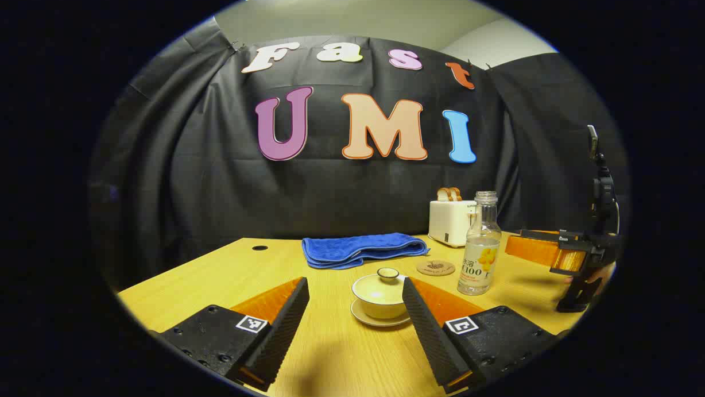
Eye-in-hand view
the spot at <340, 170> depth value - 68.1 cm
depth offset the round coaster near <436, 268> relative to the knobbed lid near <386, 274> - 16.1 cm
Euclidean the pale teacup near <380, 296>–the round coaster near <436, 268> - 24.6 cm
spatial distance the table near <220, 273> to the knobbed lid near <386, 274> - 37.4 cm
point-to-point distance the spot at <286, 187>–the spot at <271, 307> - 62.7 cm
range to the table near <220, 273> - 31.0 cm
the pale teacup near <380, 296> z-depth - 18.3 cm
Euclidean distance the spot at <221, 276> to the spot at <477, 119> - 121.3 cm
